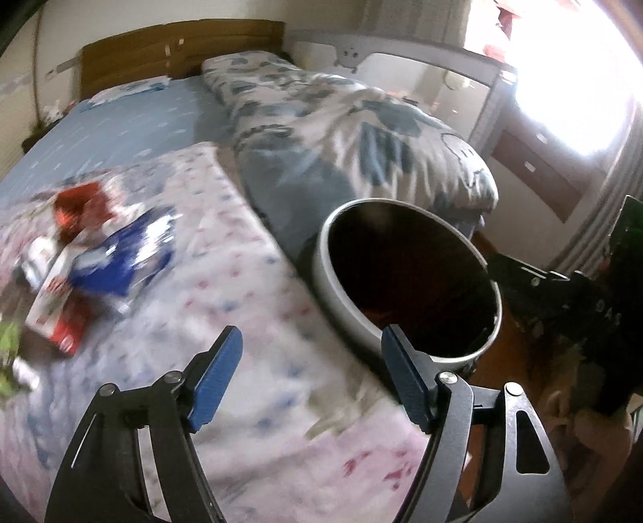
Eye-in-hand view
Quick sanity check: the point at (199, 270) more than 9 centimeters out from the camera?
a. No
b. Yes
b
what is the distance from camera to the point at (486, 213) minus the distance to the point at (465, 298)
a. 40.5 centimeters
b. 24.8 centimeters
b
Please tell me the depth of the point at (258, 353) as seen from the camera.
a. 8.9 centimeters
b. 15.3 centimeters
b
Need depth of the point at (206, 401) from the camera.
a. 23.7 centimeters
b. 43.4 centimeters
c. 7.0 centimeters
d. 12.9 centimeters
c
